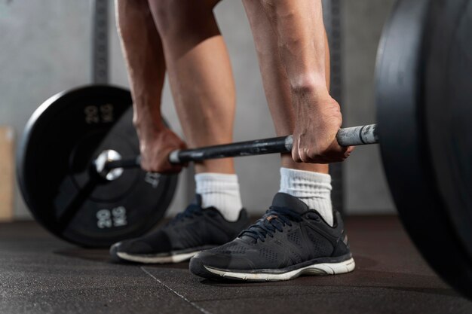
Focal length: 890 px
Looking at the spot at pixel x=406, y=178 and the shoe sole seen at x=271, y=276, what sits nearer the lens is the spot at pixel x=406, y=178.
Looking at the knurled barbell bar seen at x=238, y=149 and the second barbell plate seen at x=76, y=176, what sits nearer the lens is the knurled barbell bar.
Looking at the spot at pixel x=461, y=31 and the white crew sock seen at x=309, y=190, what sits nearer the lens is the spot at pixel x=461, y=31.
